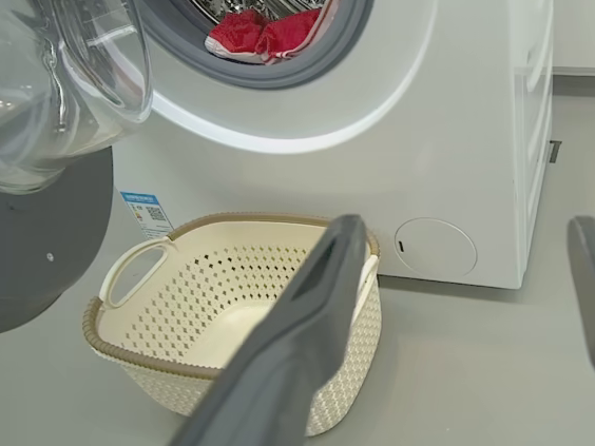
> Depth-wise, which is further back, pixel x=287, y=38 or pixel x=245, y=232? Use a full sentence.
Between pixel x=287, y=38 and pixel x=245, y=232, the one lying at greater depth is pixel x=245, y=232.
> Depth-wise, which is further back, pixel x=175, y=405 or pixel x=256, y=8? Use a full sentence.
Between pixel x=175, y=405 and pixel x=256, y=8, the one lying at greater depth is pixel x=256, y=8.
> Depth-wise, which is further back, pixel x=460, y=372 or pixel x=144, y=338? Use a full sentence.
Between pixel x=460, y=372 and pixel x=144, y=338, the one lying at greater depth is pixel x=144, y=338.
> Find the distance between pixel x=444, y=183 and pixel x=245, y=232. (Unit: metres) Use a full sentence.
The 3D distance between pixel x=444, y=183 and pixel x=245, y=232 comes to 0.261 metres.
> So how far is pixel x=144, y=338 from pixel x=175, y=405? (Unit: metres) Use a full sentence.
Measured in 3D, the distance from pixel x=144, y=338 to pixel x=175, y=405 is 0.090 metres.
